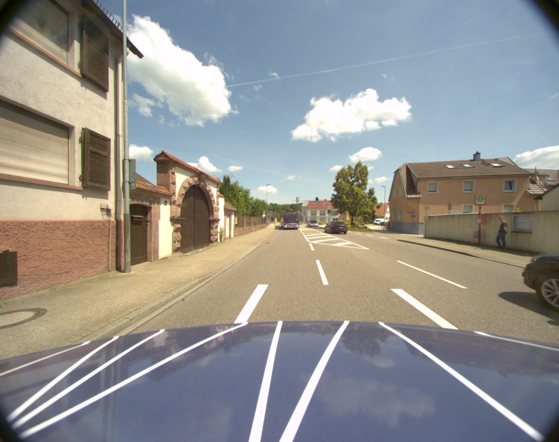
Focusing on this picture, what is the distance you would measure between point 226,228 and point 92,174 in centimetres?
999

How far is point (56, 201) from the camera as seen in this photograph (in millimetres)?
4200

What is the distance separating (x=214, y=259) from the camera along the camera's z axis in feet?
28.5

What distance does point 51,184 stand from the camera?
4.23m

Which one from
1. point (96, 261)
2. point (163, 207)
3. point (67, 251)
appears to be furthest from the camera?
point (163, 207)

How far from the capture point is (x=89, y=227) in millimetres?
4801

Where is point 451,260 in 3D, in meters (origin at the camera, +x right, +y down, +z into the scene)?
(7.43, 1.60, 8.54)

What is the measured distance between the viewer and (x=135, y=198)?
20.5 feet

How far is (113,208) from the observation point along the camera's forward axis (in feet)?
17.9

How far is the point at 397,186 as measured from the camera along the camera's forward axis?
94.1 ft

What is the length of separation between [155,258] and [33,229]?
3.57m

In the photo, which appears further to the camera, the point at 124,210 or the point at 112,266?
the point at 124,210

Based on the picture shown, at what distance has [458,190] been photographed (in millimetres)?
23150

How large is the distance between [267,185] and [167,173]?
99.8 feet

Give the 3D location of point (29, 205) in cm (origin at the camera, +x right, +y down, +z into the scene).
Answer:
(-484, -35, 378)

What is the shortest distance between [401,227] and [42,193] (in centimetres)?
3112

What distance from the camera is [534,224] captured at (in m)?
8.99

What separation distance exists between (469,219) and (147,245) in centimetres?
1820

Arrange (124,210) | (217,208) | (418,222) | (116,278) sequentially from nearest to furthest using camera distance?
(116,278), (124,210), (217,208), (418,222)

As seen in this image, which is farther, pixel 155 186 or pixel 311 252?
pixel 311 252

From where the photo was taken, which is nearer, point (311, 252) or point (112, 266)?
point (112, 266)

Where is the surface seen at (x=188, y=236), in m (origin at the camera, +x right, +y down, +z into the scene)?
(-4.66, 0.66, 9.97)

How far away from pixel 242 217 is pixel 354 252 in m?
12.2
